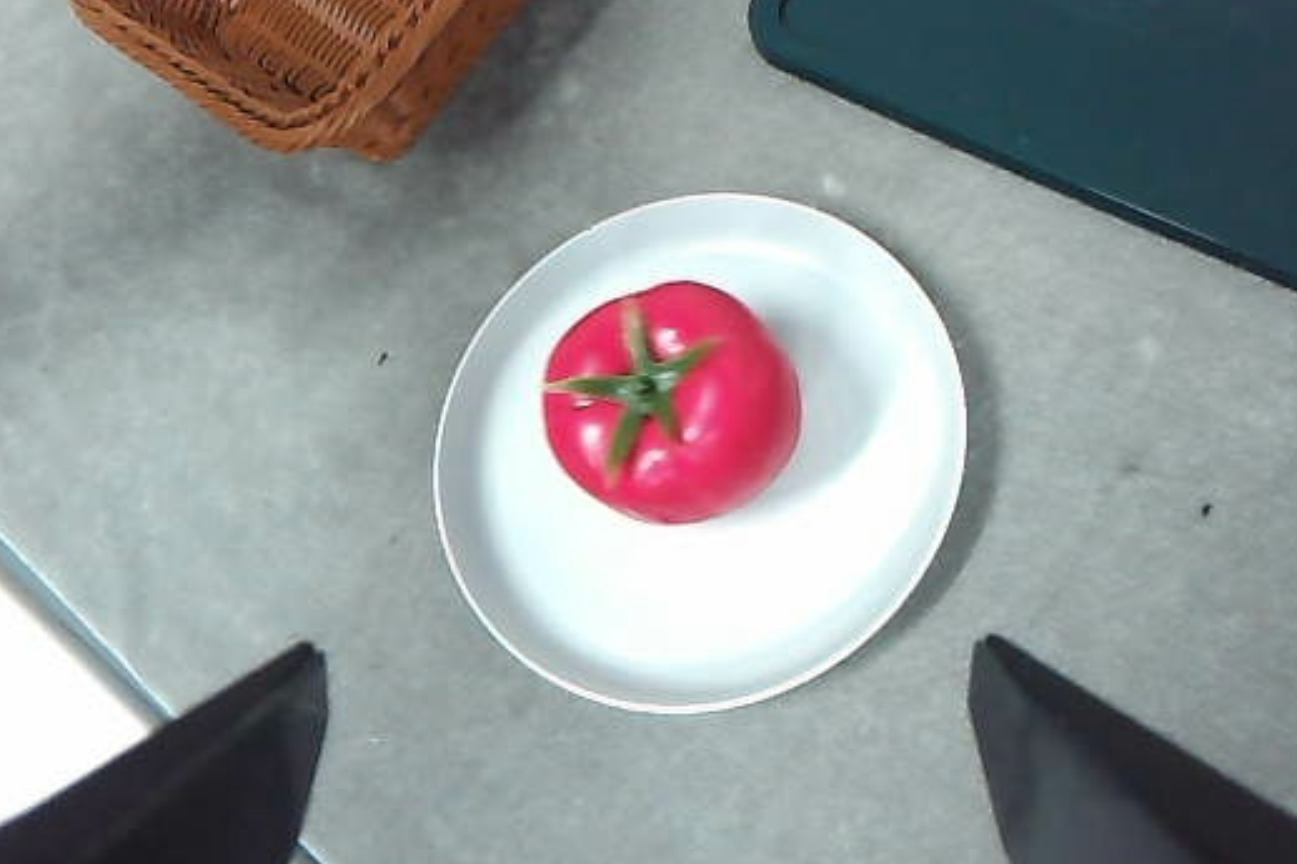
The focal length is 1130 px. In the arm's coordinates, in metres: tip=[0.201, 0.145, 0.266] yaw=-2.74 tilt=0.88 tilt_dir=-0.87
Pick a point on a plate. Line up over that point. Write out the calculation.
Plate: pixel (830, 559)
Going straight down, the gripper lands at: (921, 859)
Gap right in the picture ~ -0.019 m
Gap up in the picture ~ 0.089 m
Picture right, in the arm's axes = (cos(yaw), sin(yaw)) = (cos(-2.74), sin(-2.74)) = (-0.920, -0.391)
Picture up, in the arm's axes = (-sin(yaw), cos(yaw)) = (0.391, -0.920)
Move = gap right * picture right + gap up * picture up = -0.019 * (-0.920, -0.391) + 0.089 * (0.391, -0.920) = (0.052, -0.074) m
Goal = tip + move = (0.201, 0.145) + (0.052, -0.074) = (0.253, 0.071) m
Length of the move = sqrt(0.052**2 + (-0.074)**2) = 0.090 m
Lined up already (within 0.02 m)? 0.090 >= 0.02, so no
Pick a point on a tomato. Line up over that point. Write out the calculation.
Tomato: pixel (669, 401)
Going straight down, the gripper lands at: (921, 859)
Gap right in the picture ~ -0.056 m
Gap up in the picture ~ 0.126 m
Picture right, in the arm's axes = (cos(yaw), sin(yaw)) = (cos(-2.74), sin(-2.74)) = (-0.920, -0.391)
Picture up, in the arm's axes = (-sin(yaw), cos(yaw)) = (0.391, -0.920)
Move = gap right * picture right + gap up * picture up = -0.056 * (-0.920, -0.391) + 0.126 * (0.391, -0.920) = (0.101, -0.094) m
Goal = tip + move = (0.201, 0.145) + (0.101, -0.094) = (0.302, 0.051) m
Length of the move = sqrt(0.101**2 + (-0.094)**2) = 0.138 m
Lined up already (within 0.02 m)? 0.138 >= 0.02, so no
